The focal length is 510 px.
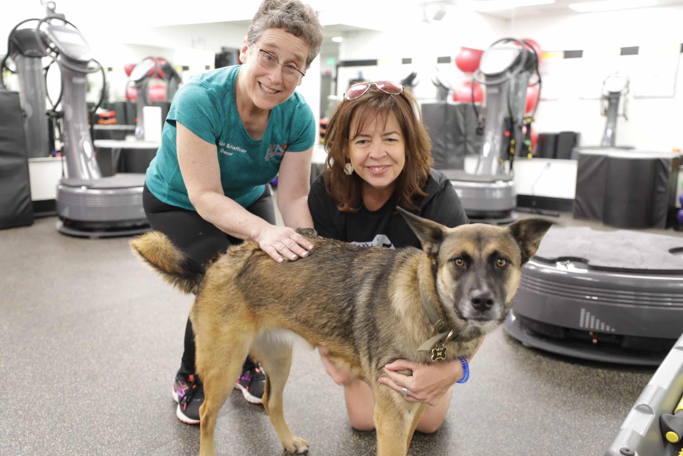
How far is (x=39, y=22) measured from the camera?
498 cm

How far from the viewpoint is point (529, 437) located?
202cm

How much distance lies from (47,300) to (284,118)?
2.48 metres

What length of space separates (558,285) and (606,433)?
2.61 feet

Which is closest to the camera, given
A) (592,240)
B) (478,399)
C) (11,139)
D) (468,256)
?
(468,256)

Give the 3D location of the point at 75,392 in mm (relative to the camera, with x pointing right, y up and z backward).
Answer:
(-1193, -736, -2285)

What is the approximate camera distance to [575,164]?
6.88m

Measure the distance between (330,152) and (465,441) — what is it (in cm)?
123

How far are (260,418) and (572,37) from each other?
832 cm

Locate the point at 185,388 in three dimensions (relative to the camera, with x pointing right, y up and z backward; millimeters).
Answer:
(-665, -682, -2164)

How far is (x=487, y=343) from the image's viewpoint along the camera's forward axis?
2957 millimetres

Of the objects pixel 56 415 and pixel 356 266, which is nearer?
pixel 356 266

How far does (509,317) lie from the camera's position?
311 cm

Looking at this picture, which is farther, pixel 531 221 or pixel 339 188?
pixel 339 188

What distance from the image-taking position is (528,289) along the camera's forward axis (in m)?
2.79

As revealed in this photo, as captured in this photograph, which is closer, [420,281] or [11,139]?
[420,281]

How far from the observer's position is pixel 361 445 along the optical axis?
1962mm

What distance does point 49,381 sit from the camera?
2.38 m

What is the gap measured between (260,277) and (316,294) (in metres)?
0.19

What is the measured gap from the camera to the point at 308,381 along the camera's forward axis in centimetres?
246

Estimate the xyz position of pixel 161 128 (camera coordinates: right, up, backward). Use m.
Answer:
(-2.68, 1.48, -7.55)

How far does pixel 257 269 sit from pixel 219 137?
0.52 metres

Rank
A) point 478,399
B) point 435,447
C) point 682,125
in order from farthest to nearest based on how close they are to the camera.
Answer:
point 682,125 → point 478,399 → point 435,447
